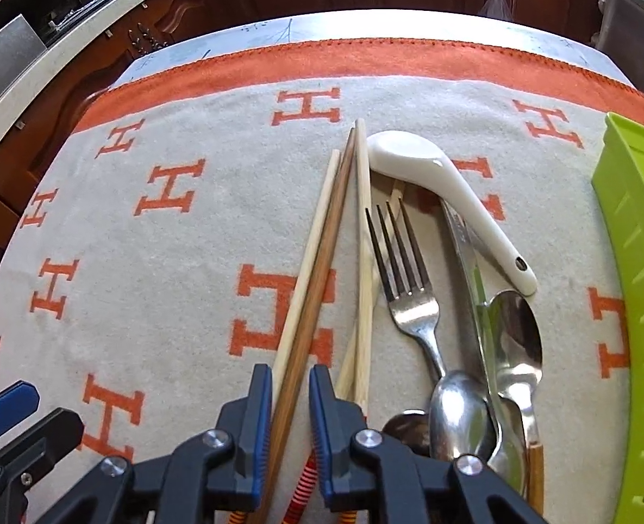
Q: How far back from the lens is pixel (x=248, y=193)? Report lengths in inches. Round it. Use a full sentence.
A: From the viewpoint of this photo, pixel (x=248, y=193) is 7 in away.
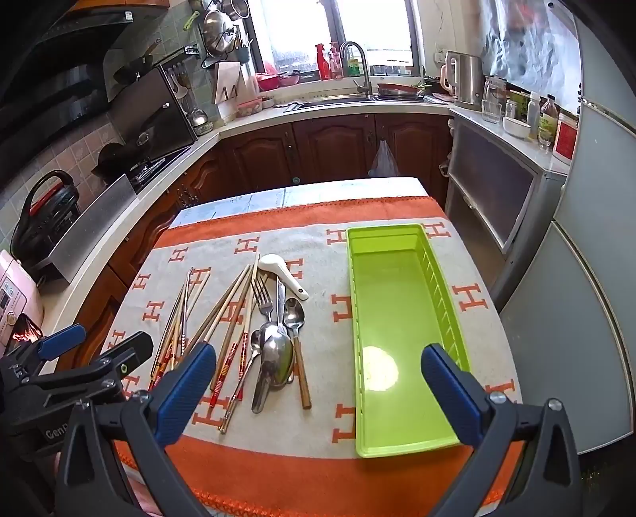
Q: How far back from the lens is pixel (x=282, y=189)? Report lengths in inches. Round it. Use a full sentence.
A: From the viewpoint of this photo, pixel (x=282, y=189) is 23 in away.
